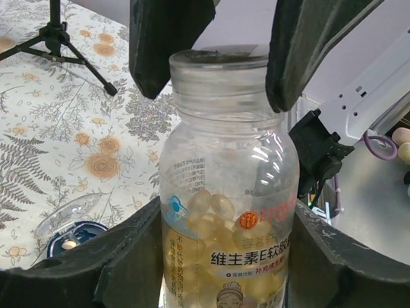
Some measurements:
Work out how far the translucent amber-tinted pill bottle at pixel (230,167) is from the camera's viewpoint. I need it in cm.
~10.0 cm
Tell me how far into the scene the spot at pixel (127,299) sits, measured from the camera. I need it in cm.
~8.8 cm
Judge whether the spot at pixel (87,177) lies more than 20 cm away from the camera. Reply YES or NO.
YES
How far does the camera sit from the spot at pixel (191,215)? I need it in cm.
~10.5 cm
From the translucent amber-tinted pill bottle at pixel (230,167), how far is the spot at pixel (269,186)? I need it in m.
~0.014 m
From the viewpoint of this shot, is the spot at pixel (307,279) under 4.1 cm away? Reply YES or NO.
NO
